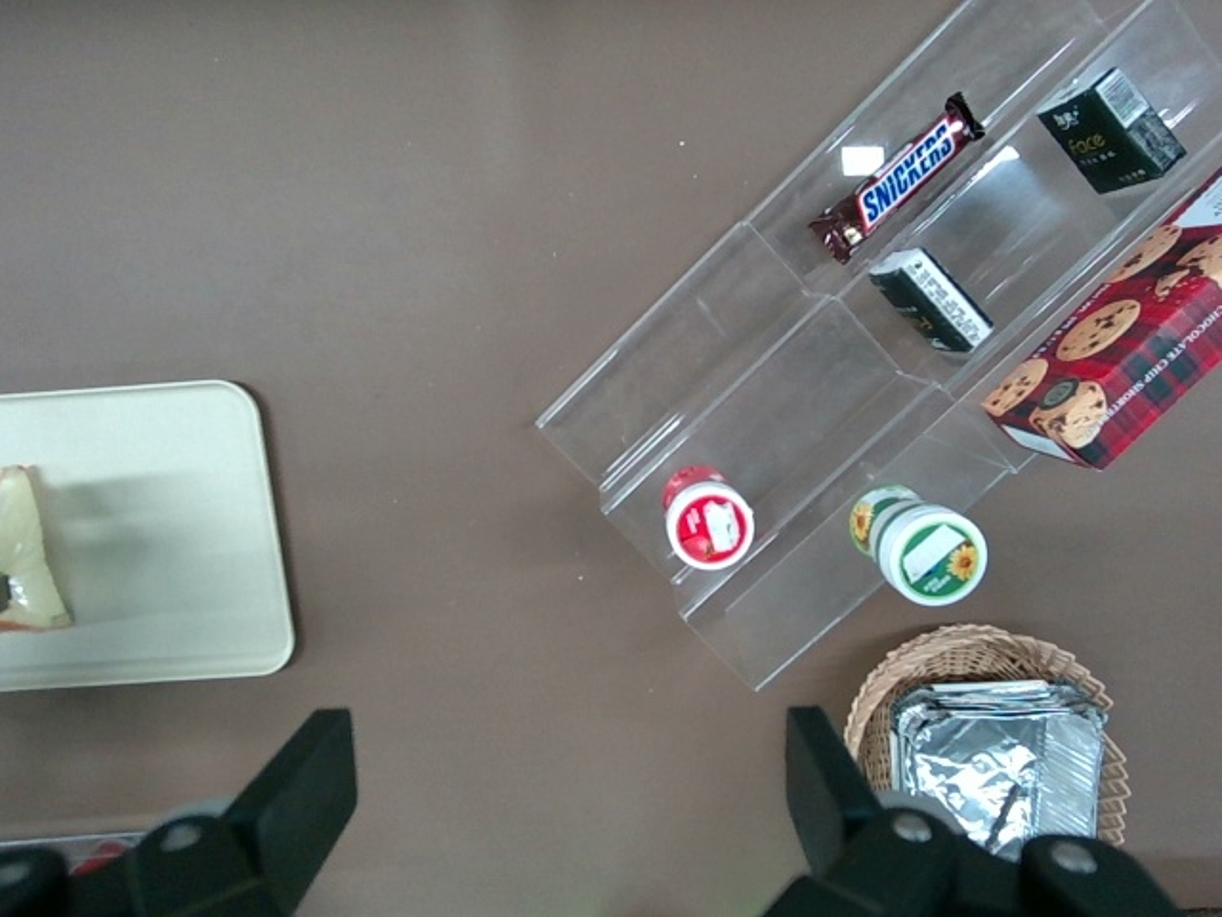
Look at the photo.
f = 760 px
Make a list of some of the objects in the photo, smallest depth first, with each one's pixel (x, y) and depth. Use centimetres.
white green lid container: [932, 554]; 38.3 cm
small black box: [913, 281]; 46.2 cm
brown chocolate bar: [848, 222]; 50.6 cm
clear plastic tray: [778, 365]; 60.7 cm
round wicker basket: [953, 652]; 63.1 cm

